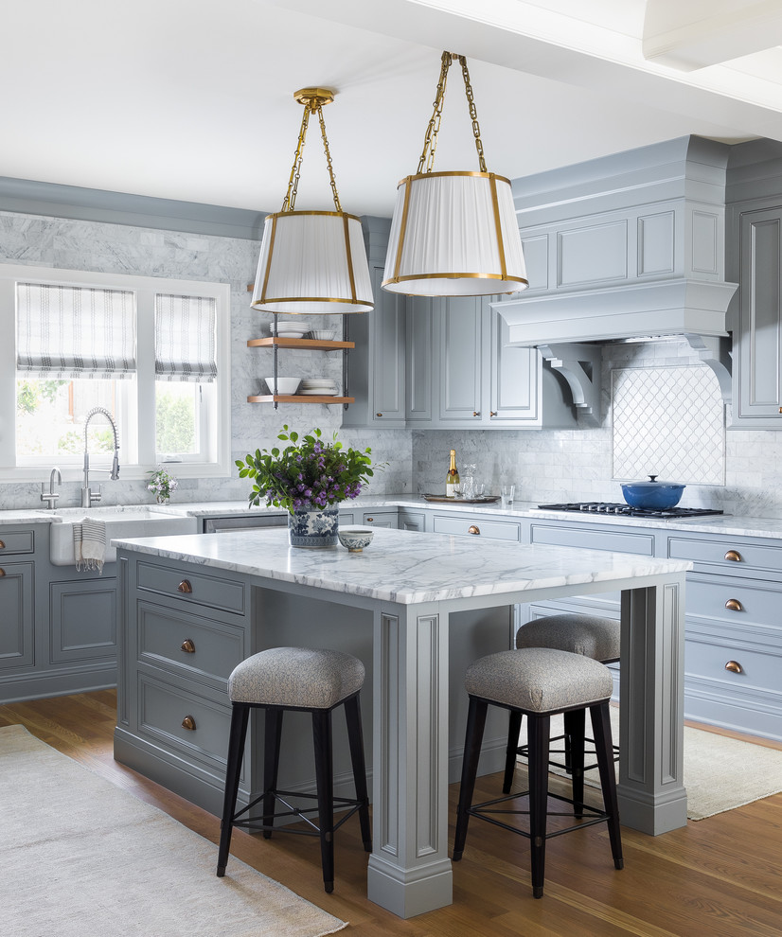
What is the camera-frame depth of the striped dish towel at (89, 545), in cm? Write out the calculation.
Edges: (88, 518), (88, 571)
Real span parallel to the image plane ≈ 26.6 cm
Span in pixels = 571 − 518 = 53 px
Focal length ≈ 1020 px
Distance from the camera = focal length × real span ÷ span in pixels = 1020 × 26.6 ÷ 53 = 511.9 cm
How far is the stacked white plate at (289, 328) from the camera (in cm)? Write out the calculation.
Edges: (269, 328), (309, 330)
Real span parallel to the image plane ≈ 25.4 cm
Span in pixels = √((309 − 269)² + (330 − 328)²) = 40 px
Distance from the camera = focal length × real span ÷ span in pixels = 1020 × 25.4 ÷ 40 = 647.7 cm
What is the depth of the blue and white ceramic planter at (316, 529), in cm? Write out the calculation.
Edges: (288, 526), (338, 526)
Real span parallel to the image plane ≈ 18.6 cm
Span in pixels = 338 − 288 = 50 px
Distance from the camera = focal length × real span ÷ span in pixels = 1020 × 18.6 ÷ 50 = 379.4 cm
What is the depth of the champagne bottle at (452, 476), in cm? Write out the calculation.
Edges: (452, 449), (452, 498)
Real span parallel to the image plane ≈ 31.0 cm
Span in pixels = 498 − 449 = 49 px
Distance from the camera = focal length × real span ÷ span in pixels = 1020 × 31.0 ÷ 49 = 645.3 cm
